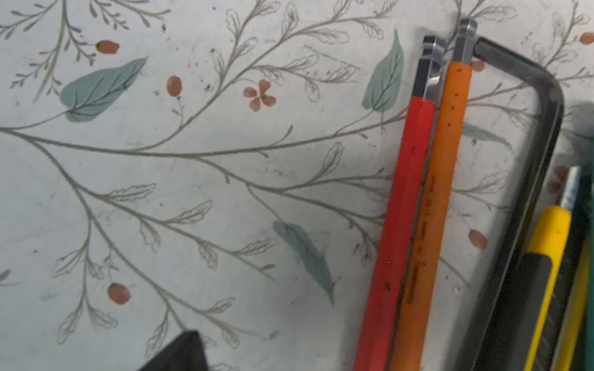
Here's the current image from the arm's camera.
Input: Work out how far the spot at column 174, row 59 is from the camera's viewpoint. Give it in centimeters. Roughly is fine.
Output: The camera is 19 centimeters from the spot at column 174, row 59.
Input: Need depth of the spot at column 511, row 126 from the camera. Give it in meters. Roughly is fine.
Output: Depth: 0.17 meters.
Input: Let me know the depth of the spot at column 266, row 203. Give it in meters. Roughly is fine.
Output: Looks like 0.18 meters.
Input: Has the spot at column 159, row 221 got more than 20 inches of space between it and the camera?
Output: No.
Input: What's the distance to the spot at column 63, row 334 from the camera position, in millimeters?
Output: Depth: 186 millimeters.
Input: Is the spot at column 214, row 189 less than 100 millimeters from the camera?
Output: No.
